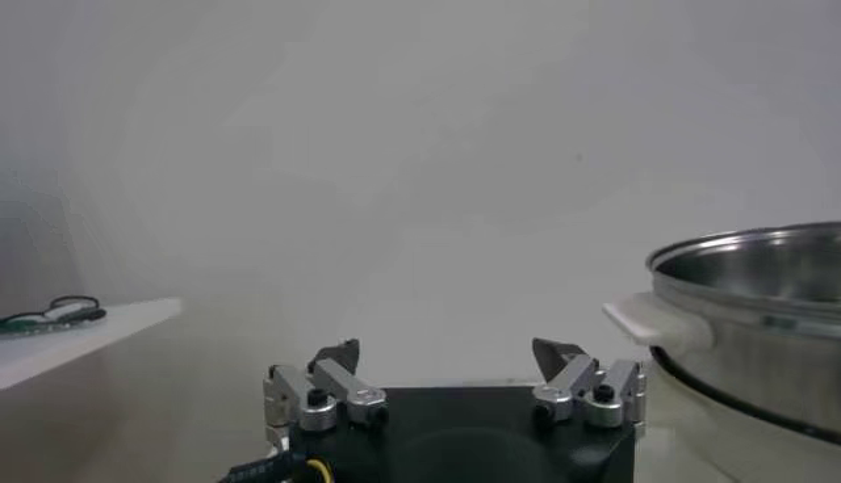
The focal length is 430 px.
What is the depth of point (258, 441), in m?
0.702
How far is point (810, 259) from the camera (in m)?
0.403
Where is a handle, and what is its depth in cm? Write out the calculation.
Location: (659, 324)
Endpoints: (614, 303), (708, 350)
Size in the image = √((708 − 614)² + (350 − 303)²) = 105 px
Physical size ≈ 7.5 cm
Depth = focal length × physical size ÷ size in the image = 430 × 7.5 ÷ 105 = 30.7 cm
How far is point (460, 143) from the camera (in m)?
0.624
